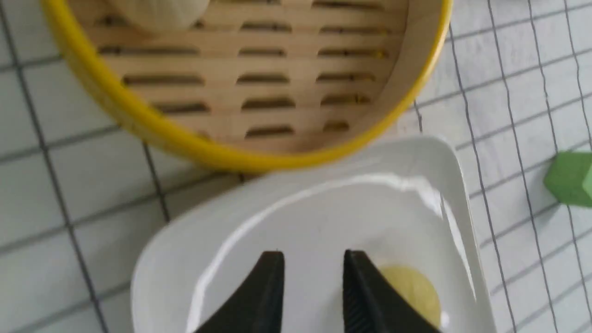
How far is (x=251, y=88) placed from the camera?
0.241 metres

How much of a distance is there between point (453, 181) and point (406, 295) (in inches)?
4.85

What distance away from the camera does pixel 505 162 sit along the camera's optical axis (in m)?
0.368

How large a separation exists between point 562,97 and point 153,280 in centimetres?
39.9

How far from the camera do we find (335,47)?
0.867 feet

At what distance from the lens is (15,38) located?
0.690 ft

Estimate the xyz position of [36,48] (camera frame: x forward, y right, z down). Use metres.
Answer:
(0.214, -0.134, -0.063)

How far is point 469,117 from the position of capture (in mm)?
350

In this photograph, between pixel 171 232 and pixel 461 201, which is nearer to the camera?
pixel 171 232

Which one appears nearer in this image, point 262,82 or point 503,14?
point 262,82

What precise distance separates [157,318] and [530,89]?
1.195ft

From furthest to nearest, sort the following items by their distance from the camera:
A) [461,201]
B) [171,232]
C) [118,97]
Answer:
[461,201]
[171,232]
[118,97]

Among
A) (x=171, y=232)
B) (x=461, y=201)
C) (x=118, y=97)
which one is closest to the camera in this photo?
(x=118, y=97)

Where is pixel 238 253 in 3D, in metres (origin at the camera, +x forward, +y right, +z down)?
(0.248, -0.035, 0.049)

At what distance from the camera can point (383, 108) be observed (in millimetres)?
246

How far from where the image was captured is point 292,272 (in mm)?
263

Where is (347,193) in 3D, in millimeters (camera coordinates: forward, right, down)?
(283, 33, 15)

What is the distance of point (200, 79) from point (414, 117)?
17.1 cm

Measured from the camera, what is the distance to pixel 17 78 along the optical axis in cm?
21.1

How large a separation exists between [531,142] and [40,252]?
1.279 ft

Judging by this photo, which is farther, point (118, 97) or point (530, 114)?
point (530, 114)

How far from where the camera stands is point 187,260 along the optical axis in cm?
23.3
